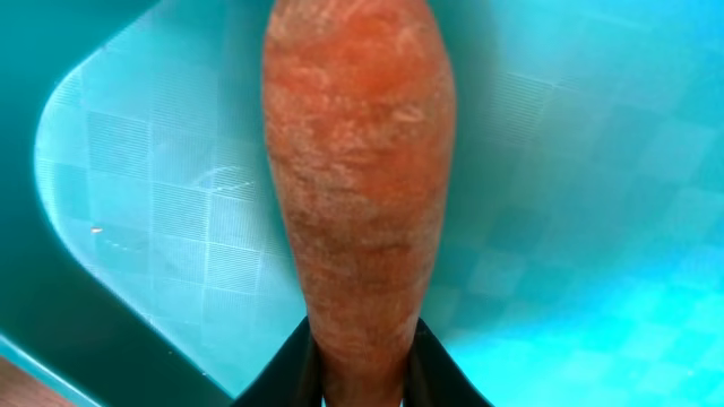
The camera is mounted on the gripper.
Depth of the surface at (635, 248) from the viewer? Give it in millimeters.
approximately 89 mm
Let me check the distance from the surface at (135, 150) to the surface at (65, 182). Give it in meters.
approximately 0.018 m
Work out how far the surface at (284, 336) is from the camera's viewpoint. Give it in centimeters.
approximately 9.8 cm
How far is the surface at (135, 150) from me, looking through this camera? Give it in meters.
approximately 0.075 m
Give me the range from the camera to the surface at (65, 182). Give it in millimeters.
approximately 77 mm
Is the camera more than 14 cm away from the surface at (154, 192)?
no
